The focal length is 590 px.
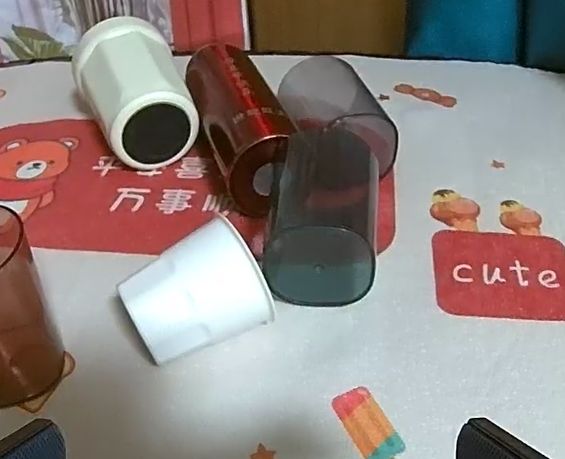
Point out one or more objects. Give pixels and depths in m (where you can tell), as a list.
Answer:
- tall white cup (137, 102): 0.417 m
- dark grey see-through cup (322, 227)
- red cup (246, 130): 0.393 m
- small white cup (197, 291): 0.290 m

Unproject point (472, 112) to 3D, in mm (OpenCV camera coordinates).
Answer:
(171, -107, 519)

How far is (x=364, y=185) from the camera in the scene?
0.341 m

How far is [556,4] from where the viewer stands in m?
0.538

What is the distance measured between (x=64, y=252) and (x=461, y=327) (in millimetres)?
259

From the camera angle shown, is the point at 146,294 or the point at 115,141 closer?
the point at 146,294

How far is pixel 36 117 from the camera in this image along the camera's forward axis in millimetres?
551

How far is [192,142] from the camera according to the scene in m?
0.459

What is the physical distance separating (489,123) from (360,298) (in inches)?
9.91

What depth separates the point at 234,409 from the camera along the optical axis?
0.292 meters

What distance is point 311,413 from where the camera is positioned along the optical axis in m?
0.288

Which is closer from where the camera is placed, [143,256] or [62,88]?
[143,256]

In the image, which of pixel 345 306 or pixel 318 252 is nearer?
pixel 318 252

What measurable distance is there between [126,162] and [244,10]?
476 mm

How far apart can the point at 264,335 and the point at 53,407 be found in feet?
0.399

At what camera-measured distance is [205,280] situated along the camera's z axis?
0.955ft

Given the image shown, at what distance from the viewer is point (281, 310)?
342 millimetres

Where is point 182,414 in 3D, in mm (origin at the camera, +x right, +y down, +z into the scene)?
(-50, 92, 289)
